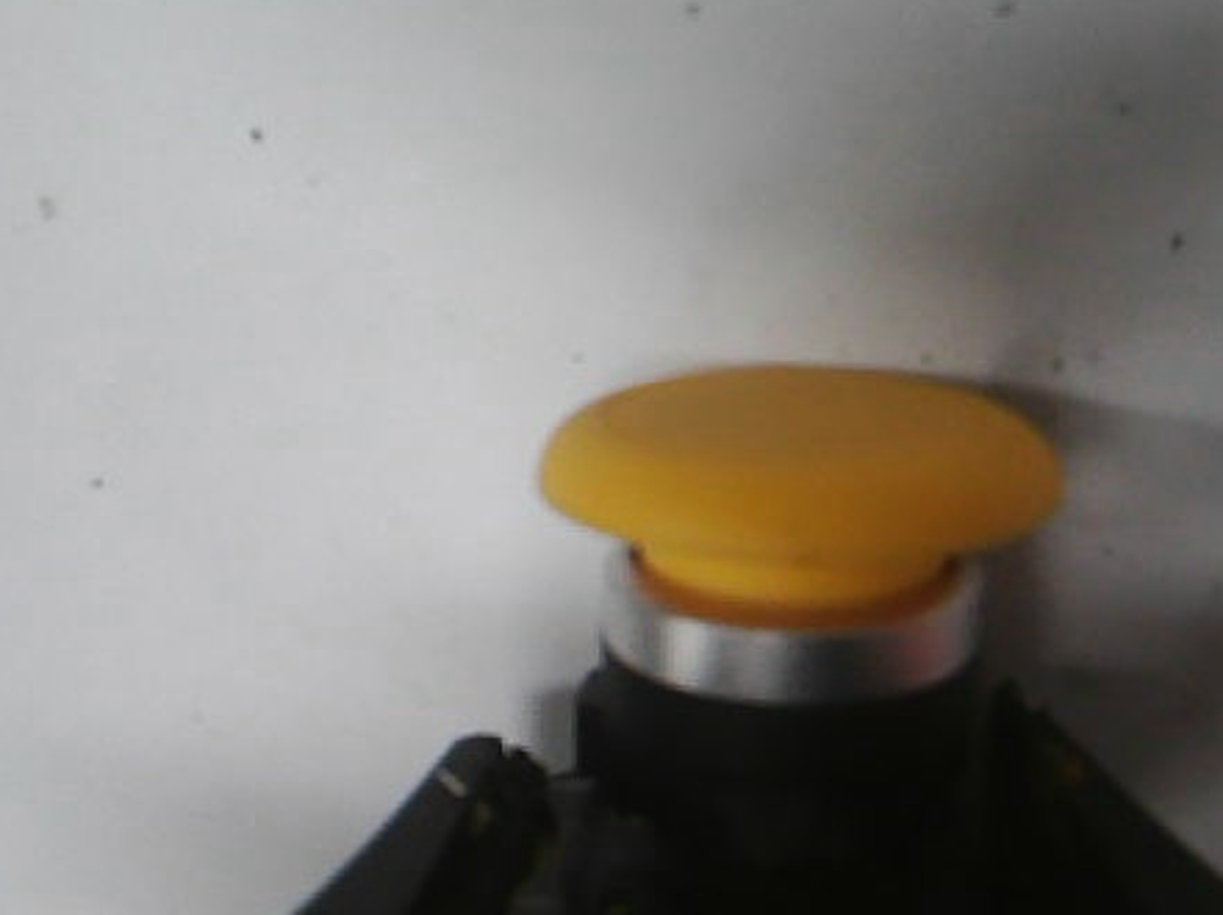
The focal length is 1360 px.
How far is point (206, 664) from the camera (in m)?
0.138
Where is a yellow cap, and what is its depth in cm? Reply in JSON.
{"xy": [777, 492], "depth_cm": 9.7}
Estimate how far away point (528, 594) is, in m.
0.132
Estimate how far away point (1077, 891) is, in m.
0.090
